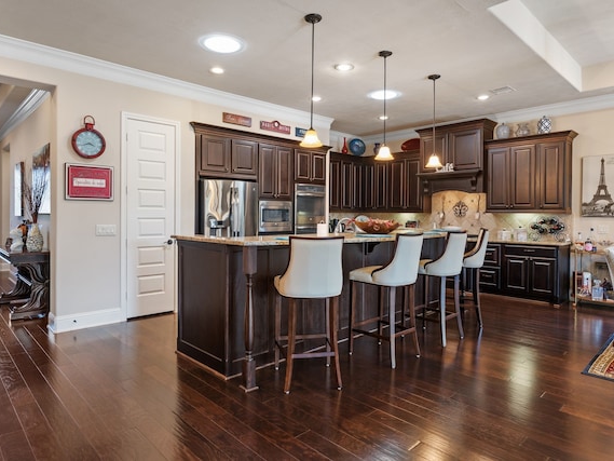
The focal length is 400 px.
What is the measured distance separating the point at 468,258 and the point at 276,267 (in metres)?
2.23

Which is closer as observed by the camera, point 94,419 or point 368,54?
point 94,419

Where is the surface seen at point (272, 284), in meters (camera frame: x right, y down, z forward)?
(-0.28, 0.44, 3.25)

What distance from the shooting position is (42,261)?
4.64 meters

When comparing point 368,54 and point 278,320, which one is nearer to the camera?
point 278,320

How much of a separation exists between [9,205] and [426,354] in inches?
329

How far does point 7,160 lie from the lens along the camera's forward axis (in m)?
8.10

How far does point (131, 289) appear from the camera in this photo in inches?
184

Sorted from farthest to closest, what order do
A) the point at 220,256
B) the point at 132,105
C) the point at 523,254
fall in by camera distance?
the point at 523,254 > the point at 132,105 > the point at 220,256

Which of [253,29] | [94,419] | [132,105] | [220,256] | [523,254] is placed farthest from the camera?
[523,254]

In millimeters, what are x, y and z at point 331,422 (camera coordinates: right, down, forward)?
(146, 1136, 2380)

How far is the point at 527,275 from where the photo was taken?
19.0ft

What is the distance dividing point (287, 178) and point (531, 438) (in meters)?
4.74

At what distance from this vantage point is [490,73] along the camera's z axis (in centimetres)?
466

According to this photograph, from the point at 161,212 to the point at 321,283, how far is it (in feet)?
9.51

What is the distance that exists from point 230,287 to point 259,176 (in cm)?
311

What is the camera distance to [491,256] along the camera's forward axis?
20.2 ft

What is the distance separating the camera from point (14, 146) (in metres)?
7.10

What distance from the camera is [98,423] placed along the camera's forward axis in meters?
2.34

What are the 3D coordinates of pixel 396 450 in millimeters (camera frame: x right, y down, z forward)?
(465, 1146, 2098)

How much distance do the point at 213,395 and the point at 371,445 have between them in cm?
114

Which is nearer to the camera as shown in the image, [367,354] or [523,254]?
[367,354]

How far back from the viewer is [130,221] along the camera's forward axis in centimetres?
466
